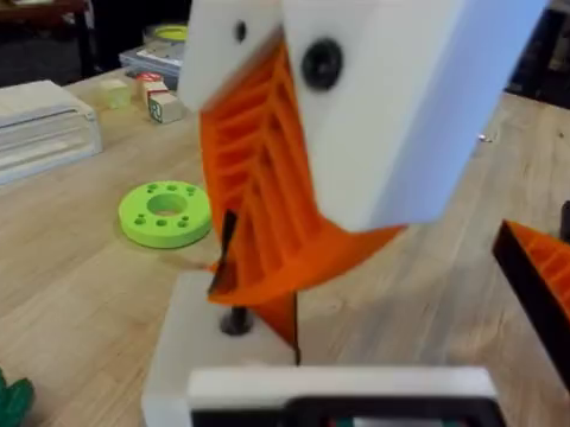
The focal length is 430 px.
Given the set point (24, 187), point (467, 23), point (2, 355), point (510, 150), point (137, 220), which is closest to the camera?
point (467, 23)

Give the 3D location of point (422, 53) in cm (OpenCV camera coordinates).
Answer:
(2.7, -3.1, 8.3)

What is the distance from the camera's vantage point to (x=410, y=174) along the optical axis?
0.093 m

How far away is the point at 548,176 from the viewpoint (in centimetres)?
59.7

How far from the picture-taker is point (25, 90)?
0.511 m

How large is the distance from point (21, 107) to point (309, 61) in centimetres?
47.7

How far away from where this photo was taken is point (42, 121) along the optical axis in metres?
0.481

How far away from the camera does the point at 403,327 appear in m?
0.356

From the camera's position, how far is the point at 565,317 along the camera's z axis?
16.7cm

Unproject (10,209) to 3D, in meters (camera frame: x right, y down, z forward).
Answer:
(-0.264, -0.004, 0.423)

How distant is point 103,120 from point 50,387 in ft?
1.283

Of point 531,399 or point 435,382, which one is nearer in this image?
point 435,382

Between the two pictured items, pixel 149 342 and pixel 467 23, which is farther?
pixel 149 342

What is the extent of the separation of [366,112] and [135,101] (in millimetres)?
614

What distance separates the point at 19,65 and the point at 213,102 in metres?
3.203

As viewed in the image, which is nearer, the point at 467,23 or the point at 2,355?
the point at 467,23

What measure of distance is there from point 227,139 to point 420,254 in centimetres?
32.7

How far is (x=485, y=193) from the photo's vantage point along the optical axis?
0.541 metres

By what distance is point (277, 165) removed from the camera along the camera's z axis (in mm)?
122

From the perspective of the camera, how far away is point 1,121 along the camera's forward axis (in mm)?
454

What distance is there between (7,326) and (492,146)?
0.645 metres

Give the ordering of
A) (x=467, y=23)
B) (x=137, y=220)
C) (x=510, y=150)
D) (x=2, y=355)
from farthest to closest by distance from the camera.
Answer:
1. (x=510, y=150)
2. (x=137, y=220)
3. (x=2, y=355)
4. (x=467, y=23)

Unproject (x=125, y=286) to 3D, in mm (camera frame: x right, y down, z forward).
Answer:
(-132, 61, 361)
